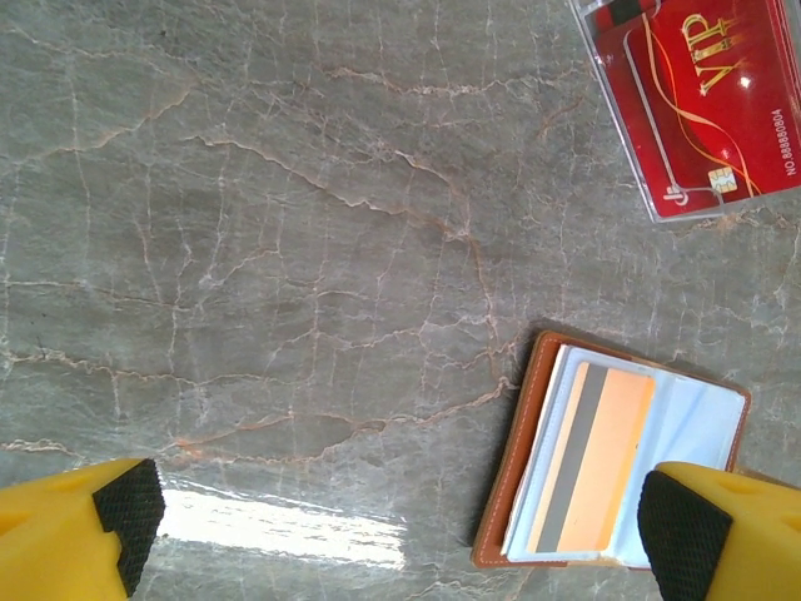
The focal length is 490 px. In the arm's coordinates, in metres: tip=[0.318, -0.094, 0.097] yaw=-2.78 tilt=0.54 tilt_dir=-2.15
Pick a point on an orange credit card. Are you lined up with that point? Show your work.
Orange credit card: pixel (591, 457)
Going straight down, the gripper lands at: (294, 370)
Offset right in the image ≈ 0.127 m
Offset up in the image ≈ -0.054 m
Image right, in the arm's axes = (cos(yaw), sin(yaw)) = (cos(-2.78), sin(-2.78)) = (-0.935, -0.354)
Image up, in the arm's axes = (-sin(yaw), cos(yaw)) = (0.354, -0.935)
Move = offset right · image right + offset up · image up = 0.127 · (-0.935, -0.354) + (-0.054) · (0.354, -0.935) = (-0.138, 0.006) m
New position = tip + move = (0.318, -0.094) + (-0.138, 0.006) = (0.180, -0.088) m
Distance to move = √((-0.138)² + 0.006²) = 0.138 m
Lined up (within 0.02 m)? 0.138 ≥ 0.02, so no
